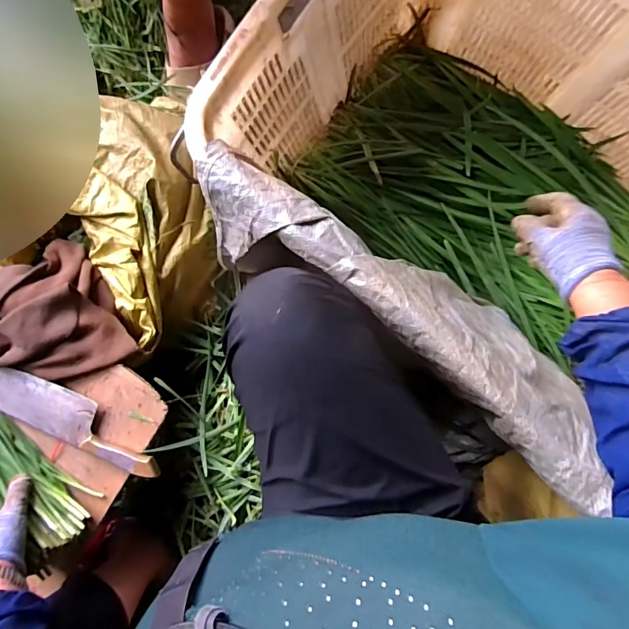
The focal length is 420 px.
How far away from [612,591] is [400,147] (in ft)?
2.105

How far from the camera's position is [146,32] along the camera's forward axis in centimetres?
76.0

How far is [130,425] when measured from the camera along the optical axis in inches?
22.52

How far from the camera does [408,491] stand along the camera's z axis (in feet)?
1.180

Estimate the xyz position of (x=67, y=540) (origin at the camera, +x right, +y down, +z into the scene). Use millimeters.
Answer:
(-329, 300, 540)

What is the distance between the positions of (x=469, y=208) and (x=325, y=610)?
0.649 metres

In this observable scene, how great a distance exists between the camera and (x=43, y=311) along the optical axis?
54.6cm

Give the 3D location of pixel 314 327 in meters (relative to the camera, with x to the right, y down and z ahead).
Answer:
(-0.001, 0.010, 0.333)

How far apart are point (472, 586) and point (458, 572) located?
0.40 inches

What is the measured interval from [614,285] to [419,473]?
0.267 metres

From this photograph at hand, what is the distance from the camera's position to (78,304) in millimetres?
573

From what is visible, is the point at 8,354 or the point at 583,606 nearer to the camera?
the point at 583,606

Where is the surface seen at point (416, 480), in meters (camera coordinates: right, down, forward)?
(0.086, 0.142, 0.363)

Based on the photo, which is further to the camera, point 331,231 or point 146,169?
point 146,169

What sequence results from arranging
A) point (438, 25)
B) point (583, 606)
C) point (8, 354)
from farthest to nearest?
point (438, 25), point (8, 354), point (583, 606)

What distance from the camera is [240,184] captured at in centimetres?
44.0

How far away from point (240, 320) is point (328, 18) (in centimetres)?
44.9

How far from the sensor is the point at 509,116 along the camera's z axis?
0.709m

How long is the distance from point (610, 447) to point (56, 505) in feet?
2.148

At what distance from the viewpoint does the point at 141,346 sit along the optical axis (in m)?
0.601

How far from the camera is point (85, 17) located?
0.778 meters

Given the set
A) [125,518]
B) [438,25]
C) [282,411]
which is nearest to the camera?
[282,411]

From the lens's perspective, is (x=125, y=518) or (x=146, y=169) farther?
(x=125, y=518)
